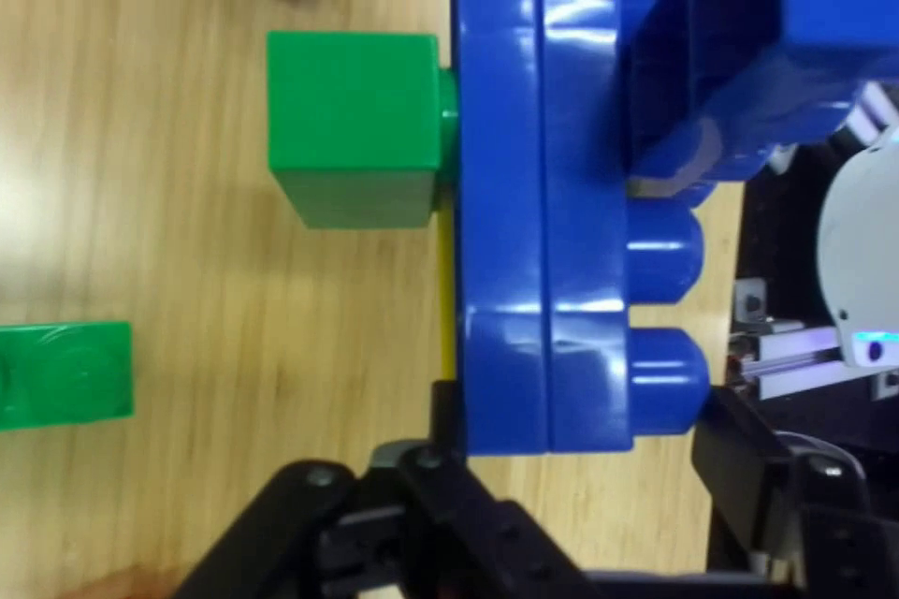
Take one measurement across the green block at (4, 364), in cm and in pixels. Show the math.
True size ~ 2.9 cm
Opposite edges: (3, 326), (8, 429)
Apparent size = sqrt((8 - 3)**2 + (429 - 326)**2) = 103 px
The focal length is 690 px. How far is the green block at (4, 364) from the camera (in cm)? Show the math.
Distance = focal length * true size / apparent size = 690 * 2.9 / 103 = 19.4 cm
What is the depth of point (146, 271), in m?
0.250
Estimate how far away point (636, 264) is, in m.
0.151
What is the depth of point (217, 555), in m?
0.095
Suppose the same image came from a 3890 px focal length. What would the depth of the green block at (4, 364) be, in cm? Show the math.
Distance = focal length * true size / apparent size = 3890 * 2.9 / 103 = 109.5 cm
